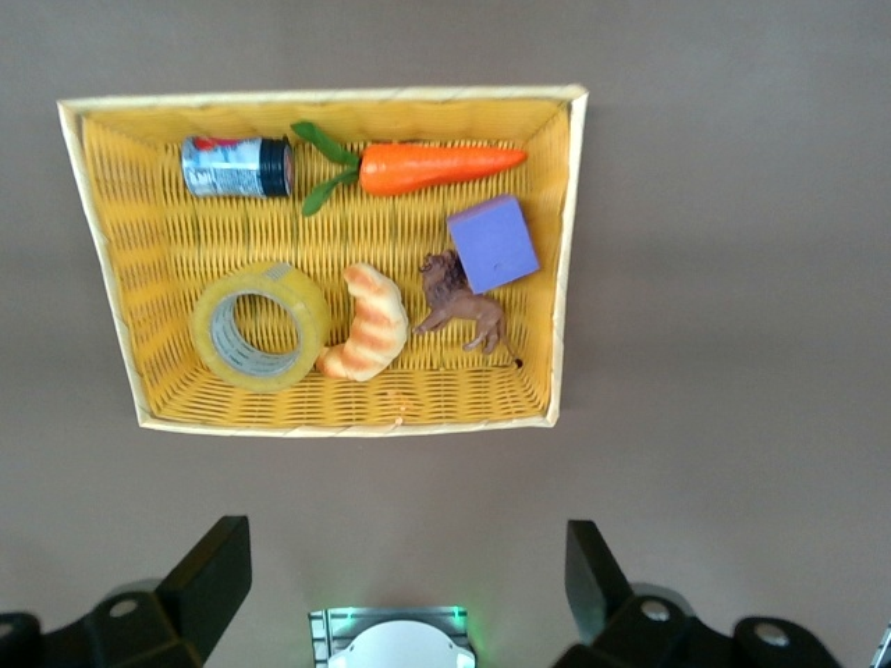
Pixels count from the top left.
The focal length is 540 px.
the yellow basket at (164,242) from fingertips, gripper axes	24.6 centimetres to the left / 10.7 centimetres up / 34.3 centimetres forward
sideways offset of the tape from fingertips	16.3 centimetres to the left
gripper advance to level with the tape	33.2 centimetres
